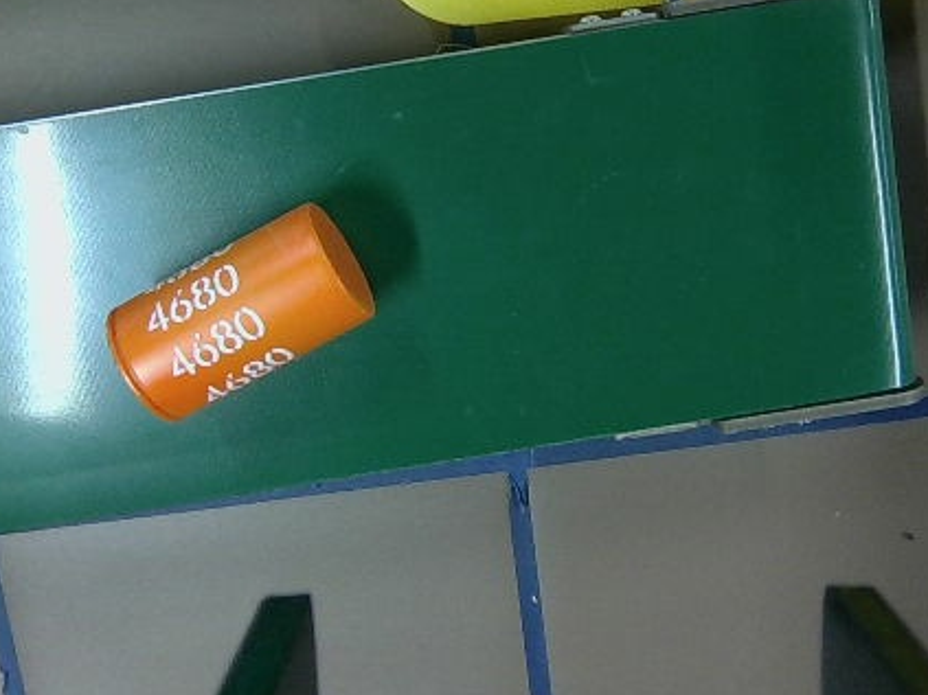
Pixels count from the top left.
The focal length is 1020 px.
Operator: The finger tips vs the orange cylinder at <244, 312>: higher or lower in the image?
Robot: The finger tips are lower in the image.
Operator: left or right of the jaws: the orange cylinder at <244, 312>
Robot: Left for the orange cylinder at <244, 312>.
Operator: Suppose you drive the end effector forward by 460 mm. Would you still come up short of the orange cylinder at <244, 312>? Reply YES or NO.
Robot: NO.
